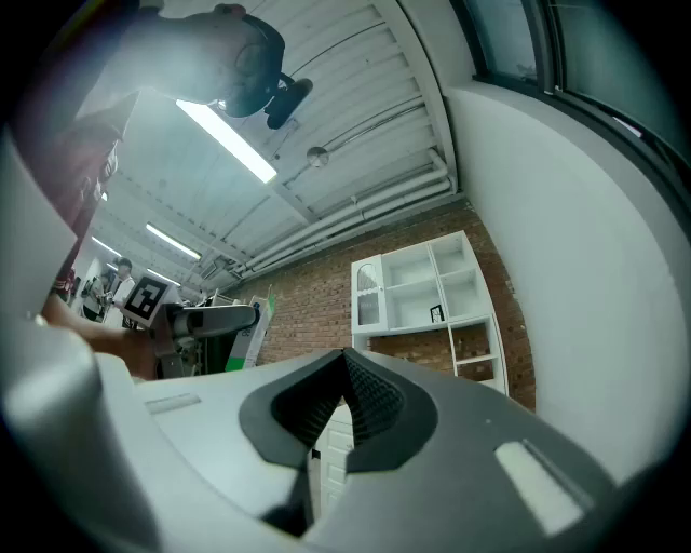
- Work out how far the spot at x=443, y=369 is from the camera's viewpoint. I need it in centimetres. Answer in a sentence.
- From where the picture was taken, the spot at x=443, y=369 is about 103 centimetres away.
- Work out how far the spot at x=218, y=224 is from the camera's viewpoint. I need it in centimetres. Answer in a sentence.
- From where the picture was taken, the spot at x=218, y=224 is about 236 centimetres away.
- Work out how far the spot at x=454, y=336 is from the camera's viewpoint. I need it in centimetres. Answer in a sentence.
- From where the picture was taken, the spot at x=454, y=336 is about 109 centimetres away.
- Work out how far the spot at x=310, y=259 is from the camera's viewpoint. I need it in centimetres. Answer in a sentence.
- From where the picture was taken, the spot at x=310, y=259 is about 247 centimetres away.
